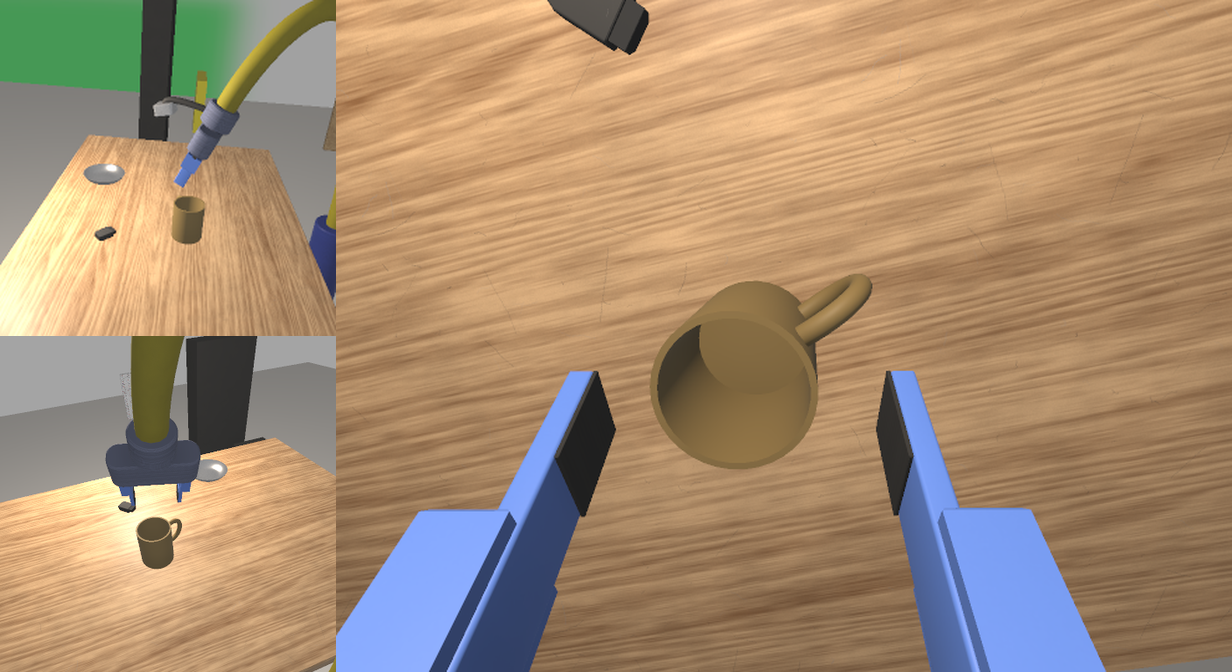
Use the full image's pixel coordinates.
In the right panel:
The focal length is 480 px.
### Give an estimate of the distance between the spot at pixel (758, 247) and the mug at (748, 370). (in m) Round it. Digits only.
0.07

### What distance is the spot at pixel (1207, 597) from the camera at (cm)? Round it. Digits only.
30

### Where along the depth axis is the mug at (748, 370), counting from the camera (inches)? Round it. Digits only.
11

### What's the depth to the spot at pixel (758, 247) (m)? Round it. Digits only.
0.26

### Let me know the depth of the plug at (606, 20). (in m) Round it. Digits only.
0.22

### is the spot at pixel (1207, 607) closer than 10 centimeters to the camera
No.

